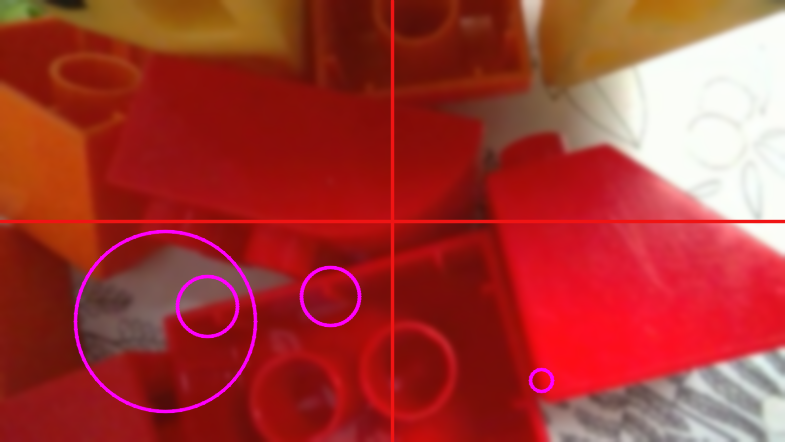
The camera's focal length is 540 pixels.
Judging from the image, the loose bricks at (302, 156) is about 4.9 centimetres long.
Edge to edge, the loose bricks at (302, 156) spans 2.5 centimetres.
